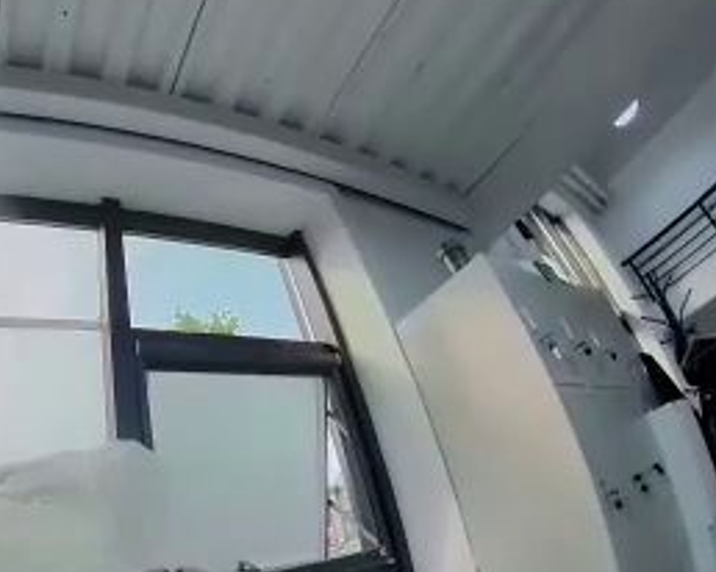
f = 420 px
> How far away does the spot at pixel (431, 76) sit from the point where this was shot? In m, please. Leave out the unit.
2.083
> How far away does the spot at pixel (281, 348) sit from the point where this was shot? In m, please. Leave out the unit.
1.549
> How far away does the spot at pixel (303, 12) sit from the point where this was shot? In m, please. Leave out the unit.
1.593
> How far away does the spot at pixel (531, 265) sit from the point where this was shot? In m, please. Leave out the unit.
1.644
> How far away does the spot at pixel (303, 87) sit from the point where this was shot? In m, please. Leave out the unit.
1.846
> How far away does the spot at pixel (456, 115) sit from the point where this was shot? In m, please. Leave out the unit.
2.338
